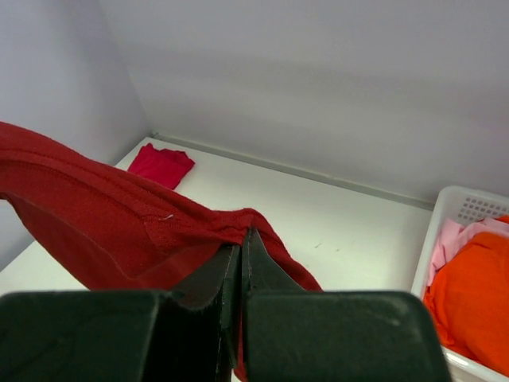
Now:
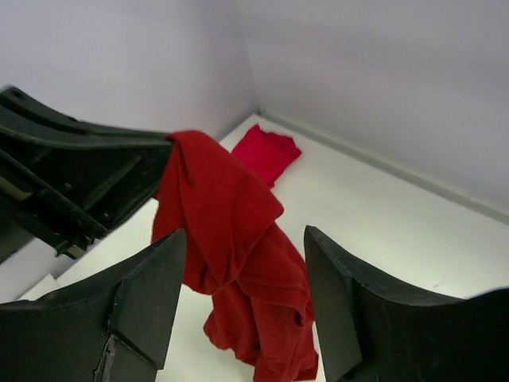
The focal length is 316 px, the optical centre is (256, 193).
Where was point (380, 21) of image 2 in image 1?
[237, 43]
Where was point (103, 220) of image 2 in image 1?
moved
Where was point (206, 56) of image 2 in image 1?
[90, 83]
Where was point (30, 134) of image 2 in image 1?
moved
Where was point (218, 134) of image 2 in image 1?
[113, 158]
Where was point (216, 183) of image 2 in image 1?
moved
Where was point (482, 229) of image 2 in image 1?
[344, 198]
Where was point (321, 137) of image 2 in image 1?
[211, 148]
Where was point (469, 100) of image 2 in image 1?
[312, 99]
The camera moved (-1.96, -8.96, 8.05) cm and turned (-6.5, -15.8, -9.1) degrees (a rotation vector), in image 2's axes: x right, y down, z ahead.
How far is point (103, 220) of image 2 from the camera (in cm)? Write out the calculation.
In image 1: it moved, so can't triangulate
Depth by eye ≈ 21.1 cm
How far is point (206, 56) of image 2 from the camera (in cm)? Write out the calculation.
In image 1: (90, 83)
Lens distortion: small
Without the rotation = (90, 83) rotated by (6.5, 15.8, 9.1) degrees = (204, 36)
Disparity in y = 36 - 56 = -20 px
Pixels from centre = 36 - 193 = -157 px
Depth = (focal length · move down - pixels from centre · move ahead) / disparity = (316 · (-8.96) - (-157) · 8.05) / (-20) = (-2831.36 - (-1263.85)) / (-20) = -1567.51 / (-20) = 78.4 cm
